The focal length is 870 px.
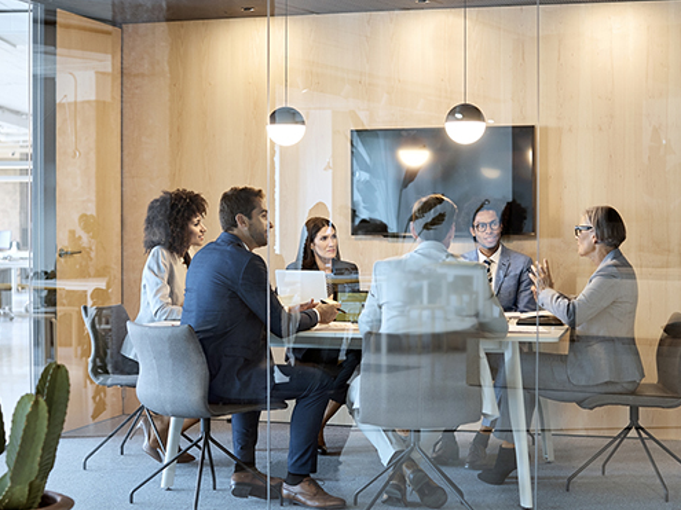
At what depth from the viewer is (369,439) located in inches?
135

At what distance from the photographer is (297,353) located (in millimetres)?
3468

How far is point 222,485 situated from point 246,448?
0.19m

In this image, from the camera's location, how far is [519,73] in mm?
3336

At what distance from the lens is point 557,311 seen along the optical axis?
10.9 ft

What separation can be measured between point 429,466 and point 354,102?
1.47m

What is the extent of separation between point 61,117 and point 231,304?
3.90 ft

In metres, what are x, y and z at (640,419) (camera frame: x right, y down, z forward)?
(1.14, 0.63, 3.29)

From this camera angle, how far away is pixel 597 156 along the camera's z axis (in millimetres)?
3307

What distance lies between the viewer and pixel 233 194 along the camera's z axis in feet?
11.6

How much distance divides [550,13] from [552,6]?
27 mm

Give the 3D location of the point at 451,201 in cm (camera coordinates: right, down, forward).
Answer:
(43, -20, 332)

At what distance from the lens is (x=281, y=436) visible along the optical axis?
352cm

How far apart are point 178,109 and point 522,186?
57.7 inches

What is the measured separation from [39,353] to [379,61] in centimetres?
201

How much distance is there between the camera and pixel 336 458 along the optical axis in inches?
137

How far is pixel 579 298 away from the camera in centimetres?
330

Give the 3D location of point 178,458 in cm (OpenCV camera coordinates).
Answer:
(-68, 86, 362)
